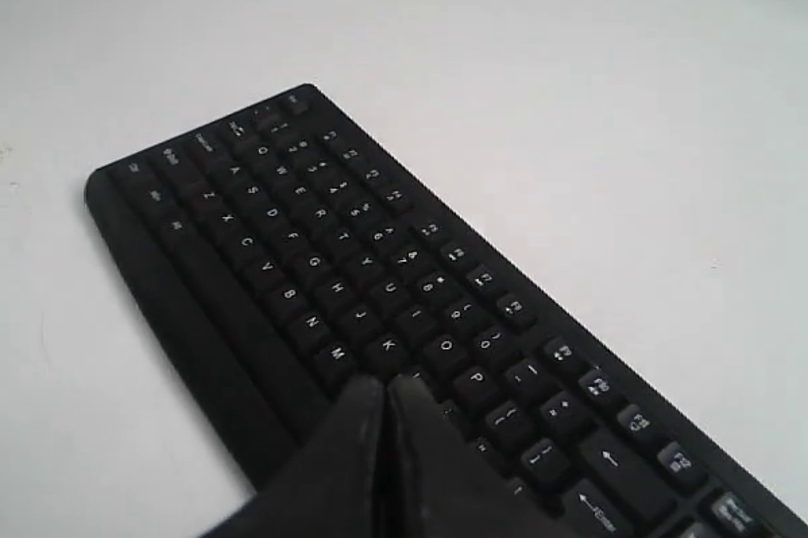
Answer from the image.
* **fingers to the keyboard located at (290, 266) forward along the gripper's pointing direction:** 18.0 cm
* **the keyboard located at (290, 266) L-R distance from jaws:** Left: 3.8 cm
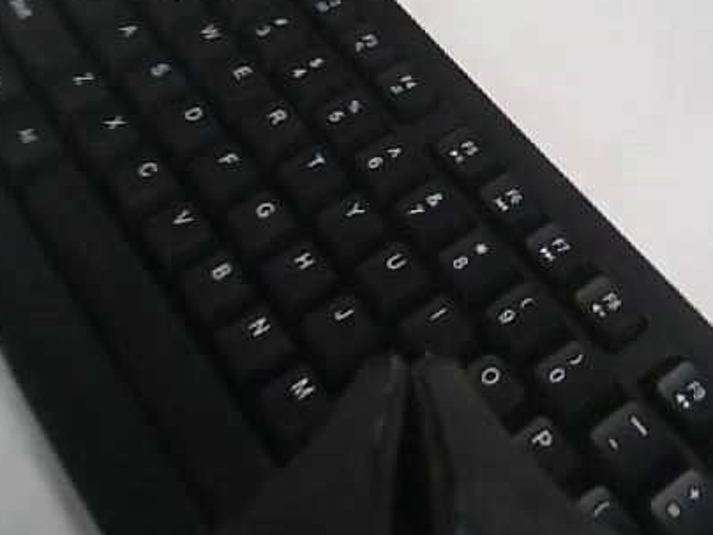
* **fingers to the keyboard located at (214, 180) forward along the gripper's pointing direction:** 11.9 cm
* **the keyboard located at (214, 180) L-R distance from jaws:** Left: 4.8 cm
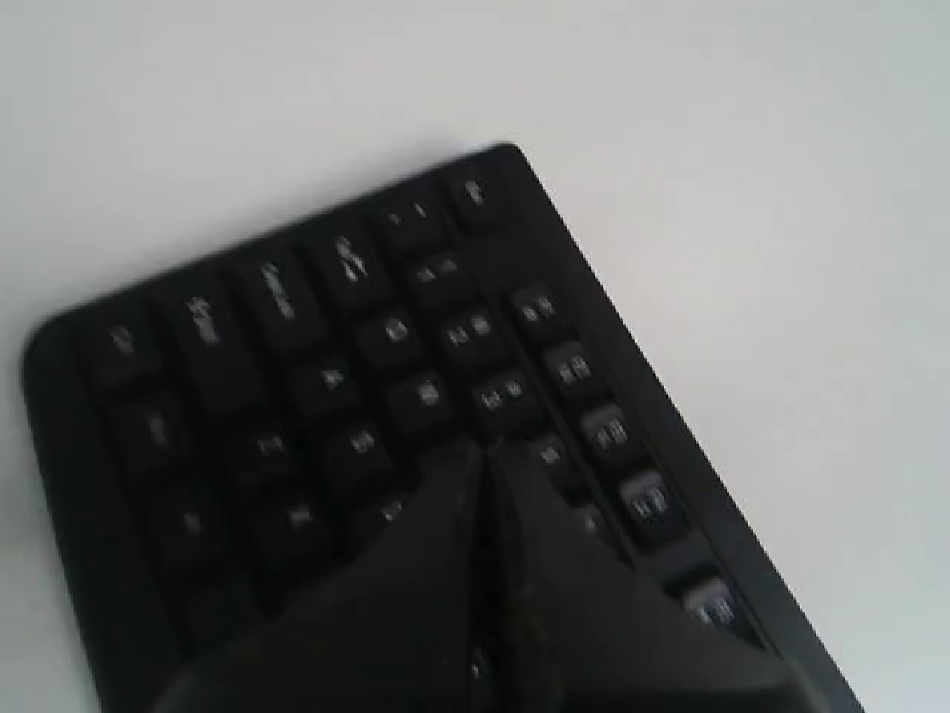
* **fingers to the keyboard located at (239, 412) forward along the gripper's pointing direction:** 5.5 cm
* **the keyboard located at (239, 412) L-R distance from jaws:** Left: 5.6 cm
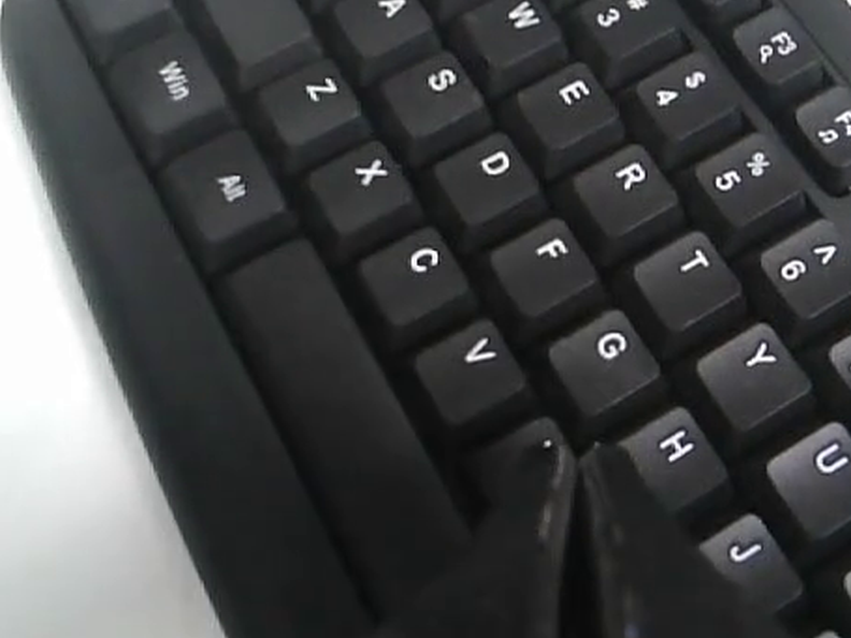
* **fingers to the keyboard located at (434, 182) forward along the gripper's pointing direction:** 5.3 cm
* **the keyboard located at (434, 182) L-R distance from jaws:** Left: 2.3 cm
